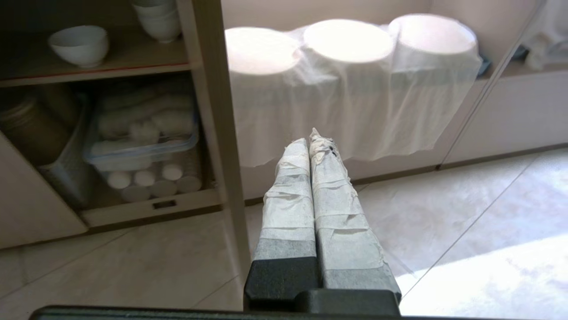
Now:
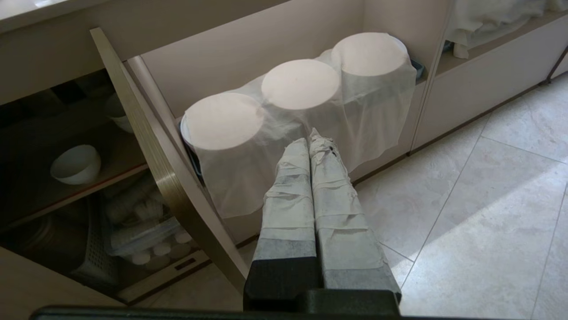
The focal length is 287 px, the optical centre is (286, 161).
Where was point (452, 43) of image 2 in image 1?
[527, 51]
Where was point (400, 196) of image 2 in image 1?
[419, 207]
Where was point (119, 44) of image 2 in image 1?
out of view
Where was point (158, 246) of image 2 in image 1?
[142, 172]
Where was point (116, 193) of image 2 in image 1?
[116, 106]
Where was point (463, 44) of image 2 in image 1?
[539, 54]
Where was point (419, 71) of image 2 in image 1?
[484, 65]
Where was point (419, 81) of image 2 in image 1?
[480, 77]
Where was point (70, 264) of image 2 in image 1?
[41, 158]
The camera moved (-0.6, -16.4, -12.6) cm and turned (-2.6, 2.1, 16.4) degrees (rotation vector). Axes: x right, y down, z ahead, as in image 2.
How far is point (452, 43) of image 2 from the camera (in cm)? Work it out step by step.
Match in image 1: (527, 51)
Lens distortion: small
Corrected for the turn = (527, 51) rotated by (2.6, -2.1, -16.4) degrees = (473, -23)
Shift in y = -23 - 43 = -66 px
Pixels from centre = -23 - 161 = -184 px
Depth = (focal length * move down - pixels from centre * move ahead) / shift = (287 * (-16.4) - (-184) * (-12.6)) / (-66) = (-4706.8 - 2318.4) / (-66) = -7025.2 / (-66) = 106.4 cm
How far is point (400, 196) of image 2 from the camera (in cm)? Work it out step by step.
Match in image 1: (419, 207)
Lens distortion: small
Corrected for the turn = (419, 207) rotated by (2.6, -2.1, -16.4) degrees = (412, 156)
Shift in y = 156 - 196 = -40 px
Pixels from centre = 156 - 161 = -5 px
Depth = (focal length * move down - pixels from centre * move ahead) / shift = (287 * (-16.4) - (-5) * (-12.6)) / (-40) = (-4706.8 - 63) / (-40) = -4769.8 / (-40) = 119.2 cm
